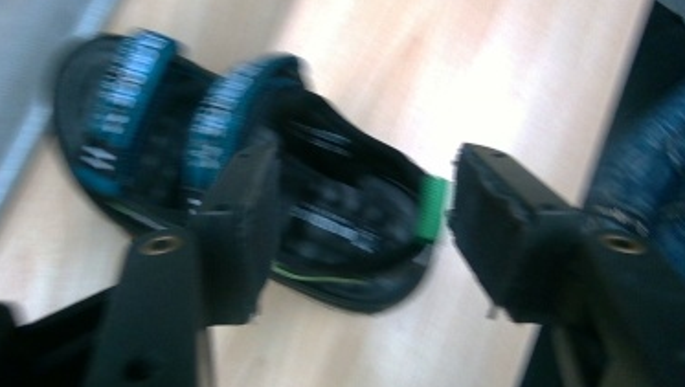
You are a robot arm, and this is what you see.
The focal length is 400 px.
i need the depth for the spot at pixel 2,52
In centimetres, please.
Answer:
I'd say 20.2 centimetres.
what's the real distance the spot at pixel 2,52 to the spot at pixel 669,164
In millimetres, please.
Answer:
That's roughly 398 millimetres.
